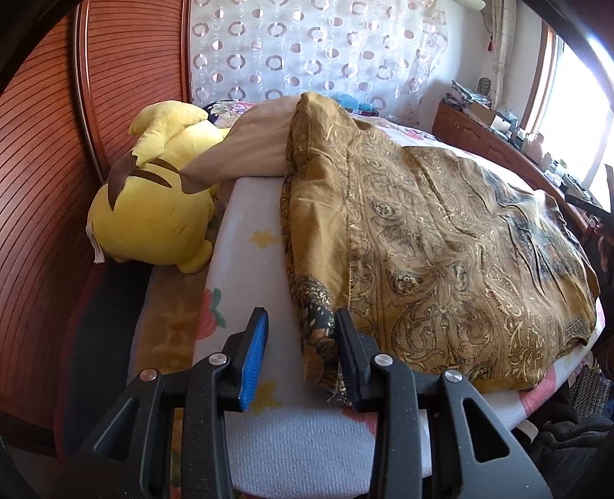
> Compared to the spot at pixel (460, 356), how much farther from the lens is the spot at pixel (213, 172)? Use a full sentence.
Along the optical axis, the spot at pixel (213, 172) is offset behind the spot at pixel (460, 356) by 10.9 cm.
> How far would I have to move to get from the spot at pixel (324, 336) to the spot at pixel (213, 172) in a straight line? Use a full sentence.
The segment joining the spot at pixel (324, 336) and the spot at pixel (213, 172) has a length of 19.0 cm.
> Tell me the distance from the viewpoint to the spot at pixel (190, 335). Use a full sentence.
The spot at pixel (190, 335) has a depth from the camera of 33.0 cm.
> From the camera, how far is the spot at pixel (355, 363)? Use a full sentence.
From the look of it, the spot at pixel (355, 363) is 7.4 cm from the camera.
